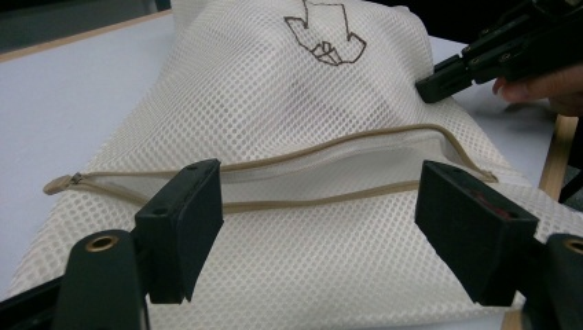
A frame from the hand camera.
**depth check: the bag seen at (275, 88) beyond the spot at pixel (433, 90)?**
no

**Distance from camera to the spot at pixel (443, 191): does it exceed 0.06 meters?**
yes

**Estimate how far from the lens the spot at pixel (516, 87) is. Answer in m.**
0.232

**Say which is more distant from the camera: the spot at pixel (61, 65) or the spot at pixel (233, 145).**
spot at pixel (61, 65)

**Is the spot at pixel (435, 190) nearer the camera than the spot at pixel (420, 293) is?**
yes

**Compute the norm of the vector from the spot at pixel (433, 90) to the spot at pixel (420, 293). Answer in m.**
0.174

